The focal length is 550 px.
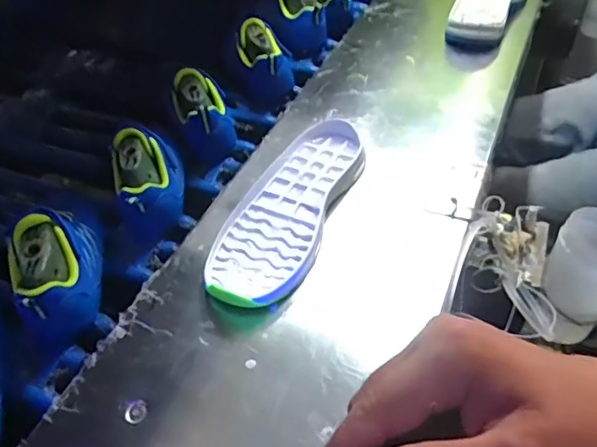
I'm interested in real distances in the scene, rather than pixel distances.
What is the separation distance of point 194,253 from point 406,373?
1.001 feet

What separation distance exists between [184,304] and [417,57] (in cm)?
46.2

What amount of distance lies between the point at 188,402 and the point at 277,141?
30.8 cm

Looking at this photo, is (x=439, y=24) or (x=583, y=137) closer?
(x=439, y=24)

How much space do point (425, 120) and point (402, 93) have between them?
0.056 metres

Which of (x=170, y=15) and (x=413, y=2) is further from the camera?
(x=170, y=15)

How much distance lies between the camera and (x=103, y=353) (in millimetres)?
436

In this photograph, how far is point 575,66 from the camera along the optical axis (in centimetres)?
113.9

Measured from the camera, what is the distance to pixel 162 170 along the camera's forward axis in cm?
56.1

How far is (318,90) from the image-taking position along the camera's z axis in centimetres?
67.5

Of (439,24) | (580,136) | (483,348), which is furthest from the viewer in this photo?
(580,136)

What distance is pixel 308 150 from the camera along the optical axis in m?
0.576

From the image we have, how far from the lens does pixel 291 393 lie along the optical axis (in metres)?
0.399

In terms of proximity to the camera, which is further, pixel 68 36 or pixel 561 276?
pixel 68 36

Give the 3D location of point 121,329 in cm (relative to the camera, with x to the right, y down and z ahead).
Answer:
(-14.5, 8.6, 45.0)

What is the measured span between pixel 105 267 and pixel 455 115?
0.418m

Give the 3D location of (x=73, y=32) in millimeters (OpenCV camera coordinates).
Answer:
(-378, -320, 915)

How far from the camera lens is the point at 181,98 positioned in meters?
0.632

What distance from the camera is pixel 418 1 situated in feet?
2.702

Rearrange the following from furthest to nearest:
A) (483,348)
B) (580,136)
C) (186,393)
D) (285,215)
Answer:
1. (580,136)
2. (285,215)
3. (186,393)
4. (483,348)

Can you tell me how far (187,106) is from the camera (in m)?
0.619

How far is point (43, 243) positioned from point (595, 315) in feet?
1.665

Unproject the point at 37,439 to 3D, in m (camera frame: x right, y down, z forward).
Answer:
(-0.186, 0.154, 0.393)
